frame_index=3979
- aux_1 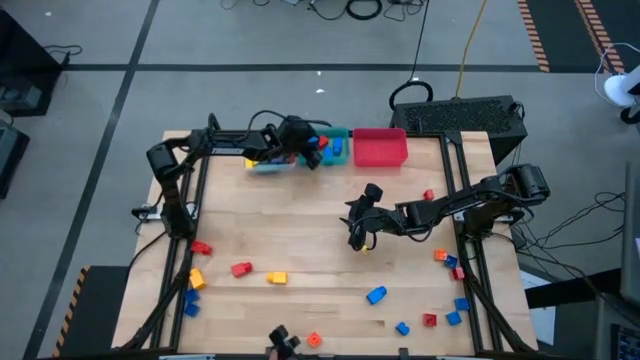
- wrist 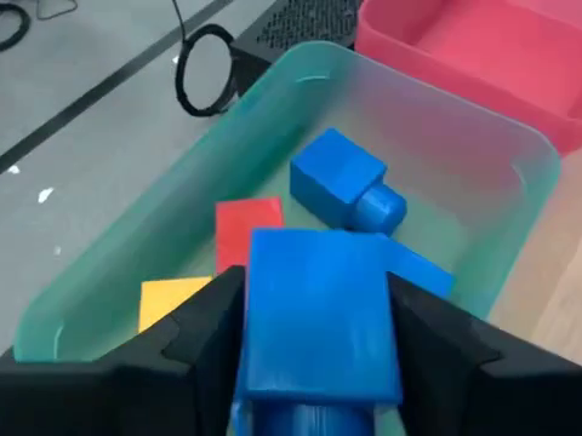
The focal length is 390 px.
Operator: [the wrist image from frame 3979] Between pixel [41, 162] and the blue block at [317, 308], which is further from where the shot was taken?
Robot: Pixel [41, 162].
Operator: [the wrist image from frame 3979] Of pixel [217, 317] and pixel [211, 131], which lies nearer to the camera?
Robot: Pixel [217, 317].
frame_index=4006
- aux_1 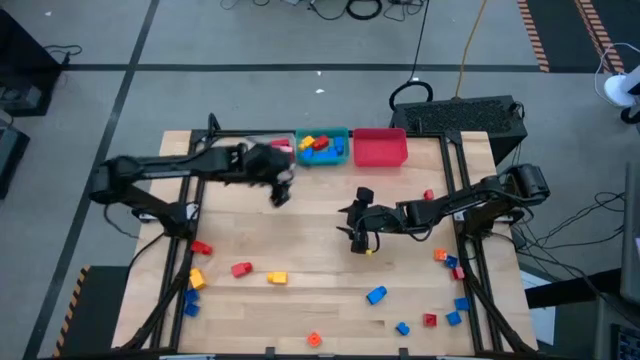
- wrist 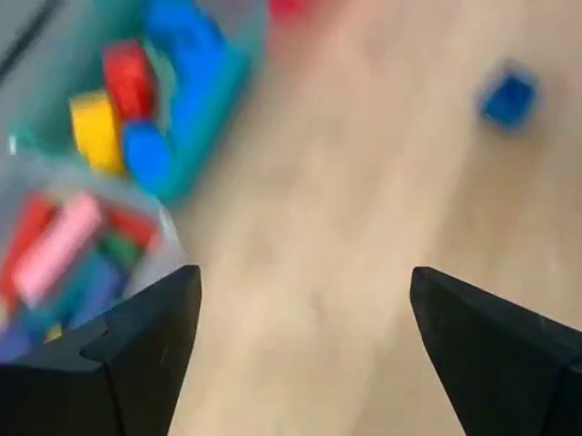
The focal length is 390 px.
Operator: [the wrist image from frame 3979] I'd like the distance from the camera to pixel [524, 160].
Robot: 0.174 m.
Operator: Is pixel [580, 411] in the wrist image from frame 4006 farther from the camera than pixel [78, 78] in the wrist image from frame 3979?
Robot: No.
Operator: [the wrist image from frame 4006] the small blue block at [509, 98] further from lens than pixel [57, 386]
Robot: Yes.
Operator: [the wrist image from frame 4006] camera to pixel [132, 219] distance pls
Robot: 0.269 m.
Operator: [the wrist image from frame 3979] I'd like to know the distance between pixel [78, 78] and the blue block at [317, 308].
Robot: 1.666 m.
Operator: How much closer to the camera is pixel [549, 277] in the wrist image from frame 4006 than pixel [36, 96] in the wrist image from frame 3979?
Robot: 1.118 m.
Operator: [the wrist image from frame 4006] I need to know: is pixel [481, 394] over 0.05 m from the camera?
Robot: Yes.
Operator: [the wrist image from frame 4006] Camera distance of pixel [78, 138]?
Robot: 0.287 m.
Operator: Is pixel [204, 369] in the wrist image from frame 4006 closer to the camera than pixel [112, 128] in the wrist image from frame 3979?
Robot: Yes.
